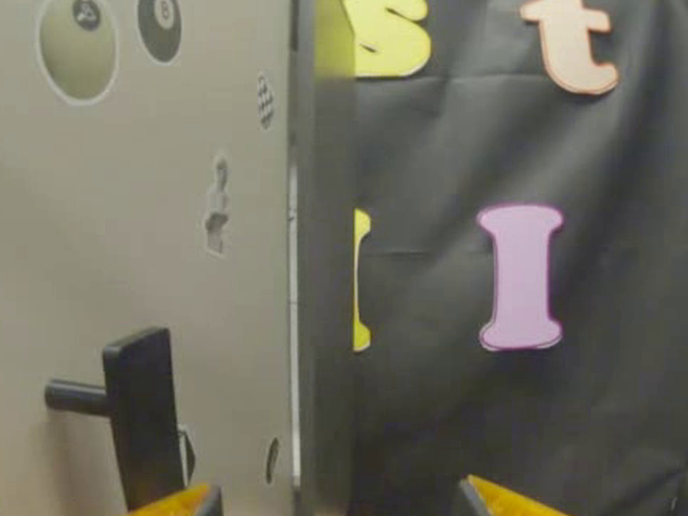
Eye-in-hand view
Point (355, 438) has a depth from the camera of 0.974 metres.
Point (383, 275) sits 0.960 metres from the camera.
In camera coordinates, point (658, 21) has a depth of 0.869 metres.
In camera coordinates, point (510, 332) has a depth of 0.933 metres.
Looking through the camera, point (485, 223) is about 0.934 metres away.
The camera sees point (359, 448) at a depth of 0.977 metres.
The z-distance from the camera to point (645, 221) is 0.895 metres.
